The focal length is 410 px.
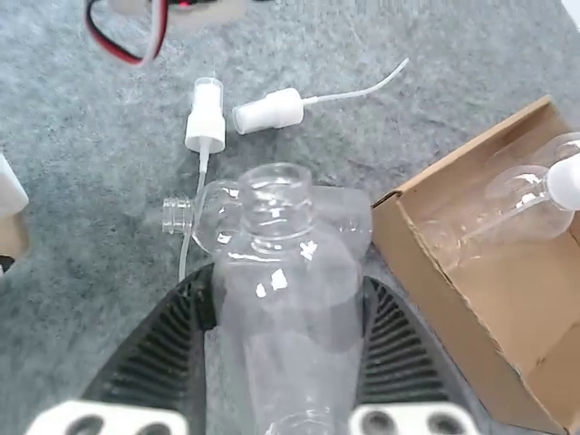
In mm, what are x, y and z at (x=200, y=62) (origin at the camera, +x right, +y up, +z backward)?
(-67, 106, -279)

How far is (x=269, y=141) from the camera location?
0.896 ft

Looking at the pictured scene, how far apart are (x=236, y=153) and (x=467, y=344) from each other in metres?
0.183

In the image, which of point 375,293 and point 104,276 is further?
point 104,276

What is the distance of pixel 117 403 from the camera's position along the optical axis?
0.078m

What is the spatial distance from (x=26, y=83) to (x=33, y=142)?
0.127 feet

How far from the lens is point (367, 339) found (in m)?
0.103

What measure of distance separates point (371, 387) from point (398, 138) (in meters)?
0.248

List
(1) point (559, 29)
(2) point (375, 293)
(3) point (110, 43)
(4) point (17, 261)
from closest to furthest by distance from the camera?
(2) point (375, 293) → (4) point (17, 261) → (3) point (110, 43) → (1) point (559, 29)

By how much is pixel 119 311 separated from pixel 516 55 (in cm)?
39.9

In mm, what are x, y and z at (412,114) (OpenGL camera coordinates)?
(89, 81, -321)

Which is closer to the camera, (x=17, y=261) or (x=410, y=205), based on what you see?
(x=17, y=261)

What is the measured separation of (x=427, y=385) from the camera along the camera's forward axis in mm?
86

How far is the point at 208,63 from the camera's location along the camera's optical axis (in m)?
0.280

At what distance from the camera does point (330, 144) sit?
0.942ft

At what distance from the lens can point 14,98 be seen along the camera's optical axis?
0.774 feet

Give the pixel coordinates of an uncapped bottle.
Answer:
(276, 227)

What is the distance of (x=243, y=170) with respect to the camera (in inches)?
10.31
